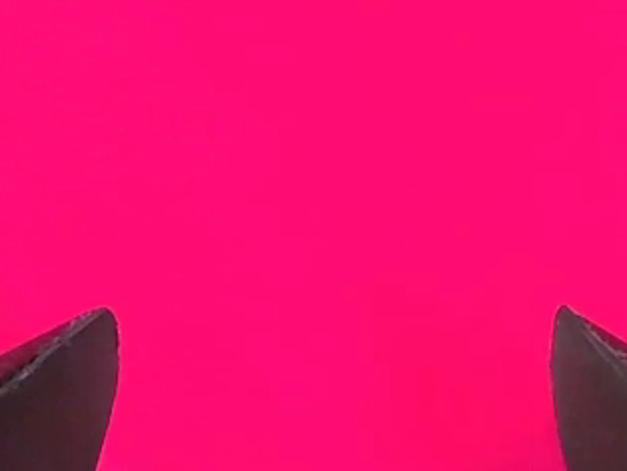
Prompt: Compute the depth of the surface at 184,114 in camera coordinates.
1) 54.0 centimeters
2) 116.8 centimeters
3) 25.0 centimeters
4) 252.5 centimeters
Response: 3) 25.0 centimeters

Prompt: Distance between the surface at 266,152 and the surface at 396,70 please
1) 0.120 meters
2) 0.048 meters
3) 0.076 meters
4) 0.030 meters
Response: 2) 0.048 meters

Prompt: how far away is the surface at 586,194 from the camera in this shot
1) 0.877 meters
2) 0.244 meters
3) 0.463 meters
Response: 2) 0.244 meters

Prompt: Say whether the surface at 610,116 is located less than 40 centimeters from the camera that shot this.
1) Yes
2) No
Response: 1) Yes

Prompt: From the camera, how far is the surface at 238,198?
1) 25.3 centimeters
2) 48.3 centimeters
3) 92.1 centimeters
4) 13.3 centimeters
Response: 1) 25.3 centimeters

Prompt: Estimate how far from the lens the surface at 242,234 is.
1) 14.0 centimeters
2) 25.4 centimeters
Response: 2) 25.4 centimeters

